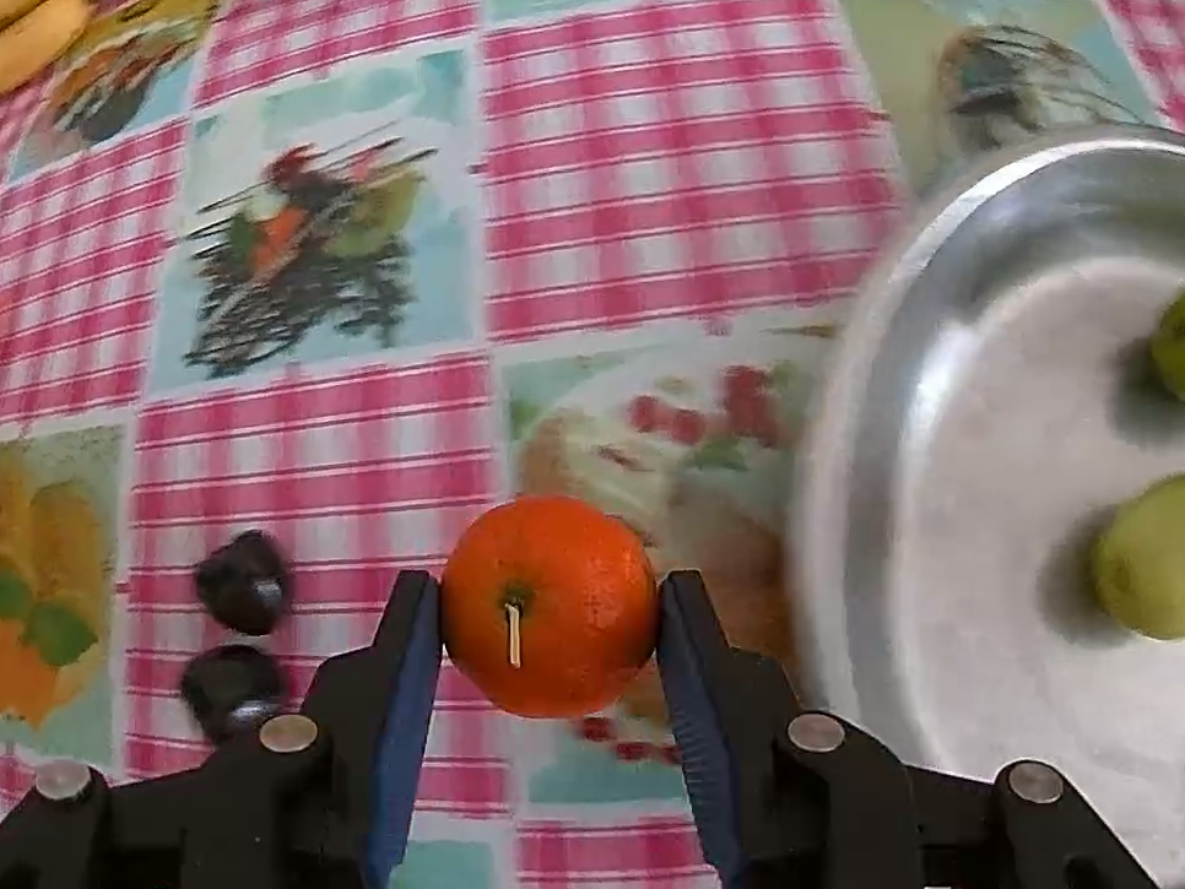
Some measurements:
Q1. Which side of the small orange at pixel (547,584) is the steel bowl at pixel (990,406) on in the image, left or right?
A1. right

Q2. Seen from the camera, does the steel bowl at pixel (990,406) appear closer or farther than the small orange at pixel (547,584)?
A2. farther

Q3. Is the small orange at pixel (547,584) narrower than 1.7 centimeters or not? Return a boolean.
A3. false

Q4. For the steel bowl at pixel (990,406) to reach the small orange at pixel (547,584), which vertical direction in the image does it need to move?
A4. down

